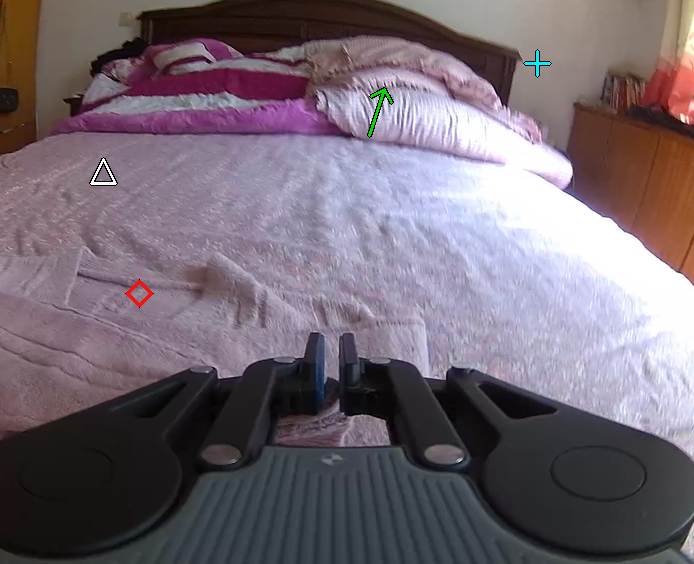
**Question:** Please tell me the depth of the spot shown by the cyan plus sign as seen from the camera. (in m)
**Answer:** Approx. 1.72 m

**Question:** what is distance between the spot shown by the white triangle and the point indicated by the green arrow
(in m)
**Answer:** Approx. 0.84 m

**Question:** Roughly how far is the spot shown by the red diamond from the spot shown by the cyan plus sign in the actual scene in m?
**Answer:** Approx. 2.30 m

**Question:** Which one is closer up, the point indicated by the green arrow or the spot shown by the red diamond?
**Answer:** The spot shown by the red diamond

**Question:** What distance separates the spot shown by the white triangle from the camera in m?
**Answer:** Approx. 0.63 m

